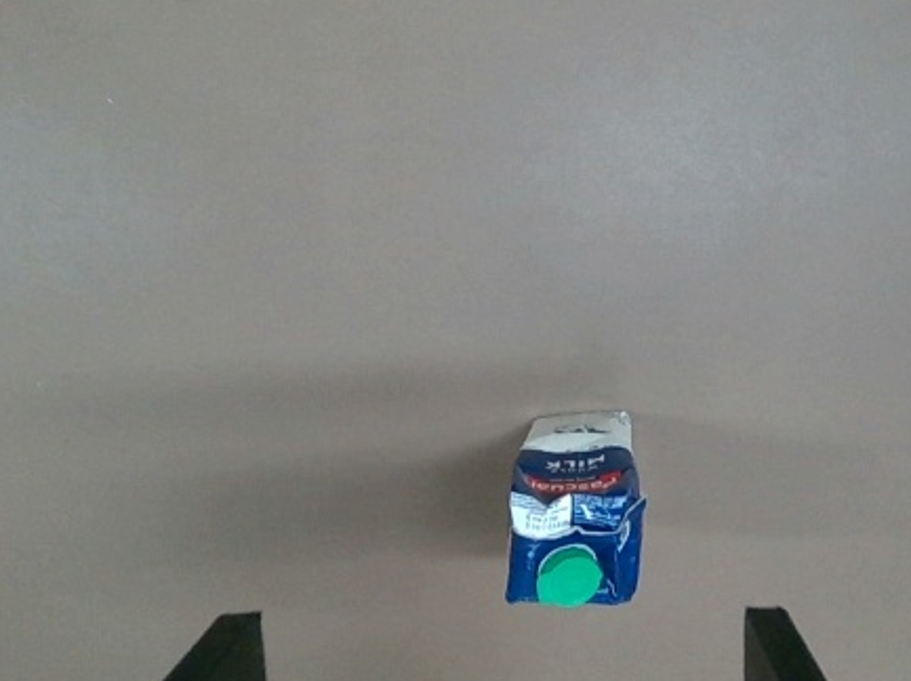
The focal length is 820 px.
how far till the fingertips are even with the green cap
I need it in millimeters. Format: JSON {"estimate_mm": 247}
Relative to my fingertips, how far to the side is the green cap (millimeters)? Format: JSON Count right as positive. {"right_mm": 19}
